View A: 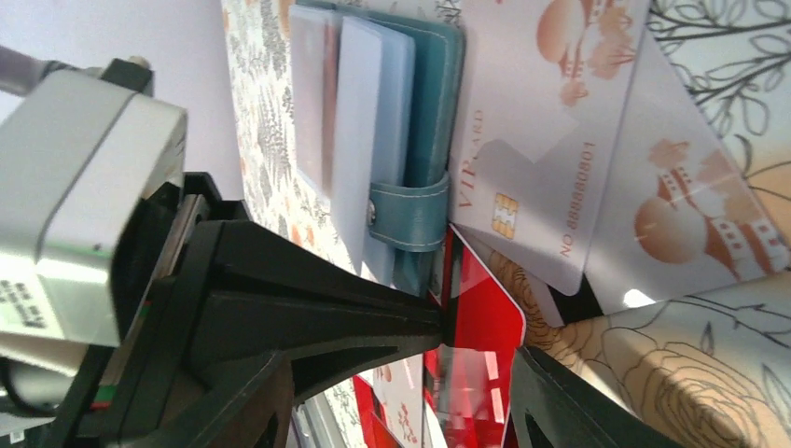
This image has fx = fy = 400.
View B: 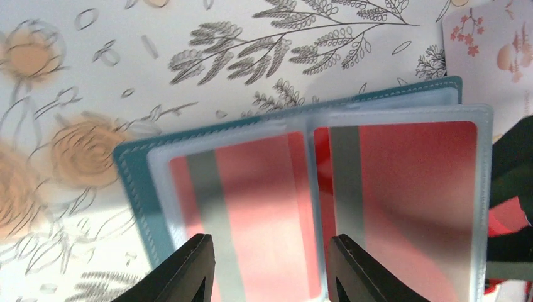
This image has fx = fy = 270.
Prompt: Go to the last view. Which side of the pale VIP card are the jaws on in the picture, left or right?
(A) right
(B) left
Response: (B)

